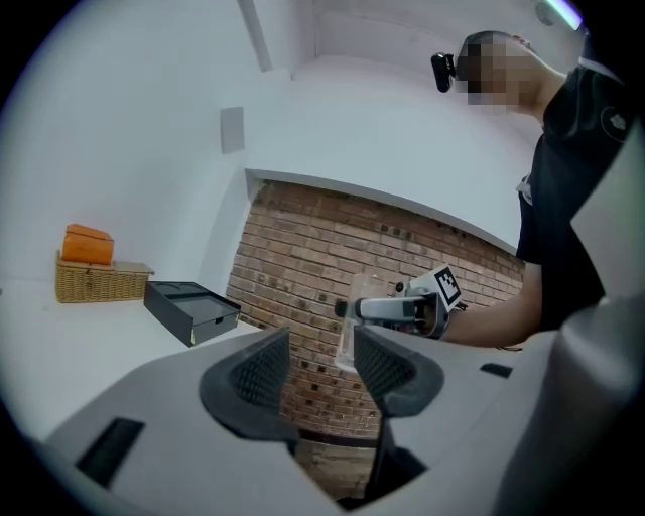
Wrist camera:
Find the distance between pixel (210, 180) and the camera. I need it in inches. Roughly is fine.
Depth: 23 inches.
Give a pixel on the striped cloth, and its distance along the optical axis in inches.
I can't answer that: there isn't a striped cloth in the photo.
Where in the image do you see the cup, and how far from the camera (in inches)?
(355, 307), 7 inches
